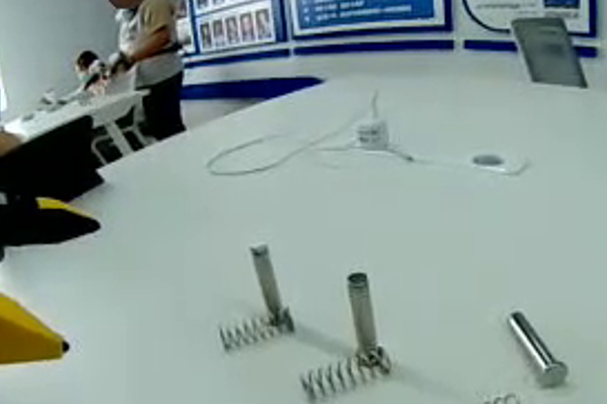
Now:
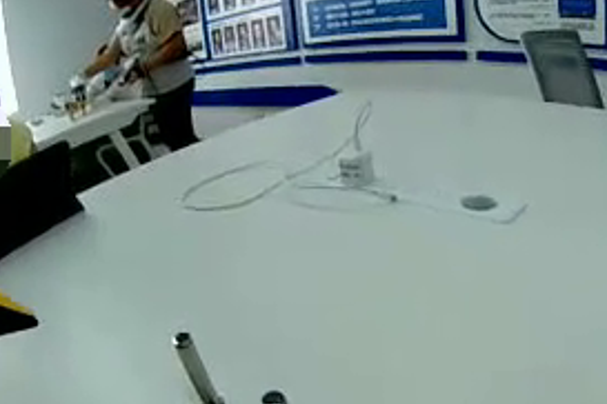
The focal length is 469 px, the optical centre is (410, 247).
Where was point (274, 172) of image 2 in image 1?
[291, 142]
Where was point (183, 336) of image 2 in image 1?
[257, 250]
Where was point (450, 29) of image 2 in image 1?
[437, 20]
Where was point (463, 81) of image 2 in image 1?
[451, 68]
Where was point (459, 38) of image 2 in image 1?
[446, 28]
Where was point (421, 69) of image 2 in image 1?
[409, 59]
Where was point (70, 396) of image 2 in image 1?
[126, 326]
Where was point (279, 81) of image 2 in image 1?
[266, 72]
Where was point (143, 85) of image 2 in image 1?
[135, 76]
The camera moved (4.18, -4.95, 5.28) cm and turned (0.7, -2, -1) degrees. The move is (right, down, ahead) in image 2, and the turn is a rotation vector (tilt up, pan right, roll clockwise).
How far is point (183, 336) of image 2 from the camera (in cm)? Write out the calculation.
Same point in image 1: (257, 250)
Lens distortion: too large to triangulate
Depth by eye ≈ 24.1 cm
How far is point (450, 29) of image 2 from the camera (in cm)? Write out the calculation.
Same point in image 1: (437, 20)
Lens distortion: too large to triangulate
Depth by eye ≈ 224.3 cm
